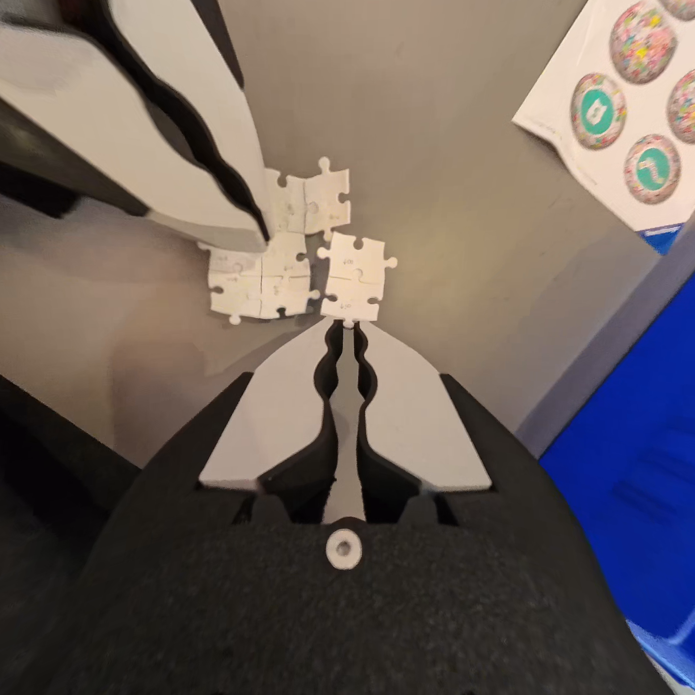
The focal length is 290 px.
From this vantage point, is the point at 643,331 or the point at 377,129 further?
the point at 643,331

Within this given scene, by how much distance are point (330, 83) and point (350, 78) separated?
0.48 inches

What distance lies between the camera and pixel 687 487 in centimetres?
13.3

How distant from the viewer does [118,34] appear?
0.079 m

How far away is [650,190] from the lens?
20.3 centimetres

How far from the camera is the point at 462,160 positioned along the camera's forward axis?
185 mm

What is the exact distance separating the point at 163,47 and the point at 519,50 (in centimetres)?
21.3

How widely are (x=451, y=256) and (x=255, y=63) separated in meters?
0.158

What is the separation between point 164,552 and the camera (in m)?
0.052

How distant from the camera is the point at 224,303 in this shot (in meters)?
0.167

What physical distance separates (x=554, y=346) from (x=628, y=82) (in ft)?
0.592

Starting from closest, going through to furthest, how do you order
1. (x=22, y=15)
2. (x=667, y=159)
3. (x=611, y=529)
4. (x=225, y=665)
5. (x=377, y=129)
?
(x=225, y=665) → (x=22, y=15) → (x=611, y=529) → (x=377, y=129) → (x=667, y=159)

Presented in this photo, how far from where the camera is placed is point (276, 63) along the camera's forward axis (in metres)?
0.166

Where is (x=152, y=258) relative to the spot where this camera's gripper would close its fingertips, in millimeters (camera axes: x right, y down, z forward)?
(-110, -40, 23)

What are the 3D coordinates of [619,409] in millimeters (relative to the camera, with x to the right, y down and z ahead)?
(175, 40, 187)

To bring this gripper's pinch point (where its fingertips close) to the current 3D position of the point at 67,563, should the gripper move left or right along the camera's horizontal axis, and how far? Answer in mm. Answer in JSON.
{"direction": "left", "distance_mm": 143}

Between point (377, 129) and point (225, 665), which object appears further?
point (377, 129)

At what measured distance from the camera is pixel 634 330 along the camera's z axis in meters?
0.212

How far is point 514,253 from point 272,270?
158mm

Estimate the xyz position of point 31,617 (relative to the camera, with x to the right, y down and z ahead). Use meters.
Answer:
(-0.141, 0.121, 0.130)

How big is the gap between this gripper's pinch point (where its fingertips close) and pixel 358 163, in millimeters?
107

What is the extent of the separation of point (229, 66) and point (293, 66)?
90 mm

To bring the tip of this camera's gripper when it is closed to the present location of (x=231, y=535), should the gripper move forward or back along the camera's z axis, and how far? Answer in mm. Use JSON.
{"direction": "back", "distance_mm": 92}

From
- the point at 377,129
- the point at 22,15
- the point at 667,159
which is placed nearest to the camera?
the point at 22,15

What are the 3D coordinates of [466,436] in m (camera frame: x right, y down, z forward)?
(0.030, 0.023, 0.074)

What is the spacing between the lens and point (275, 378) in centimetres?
9.1

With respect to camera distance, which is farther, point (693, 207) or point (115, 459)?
point (693, 207)
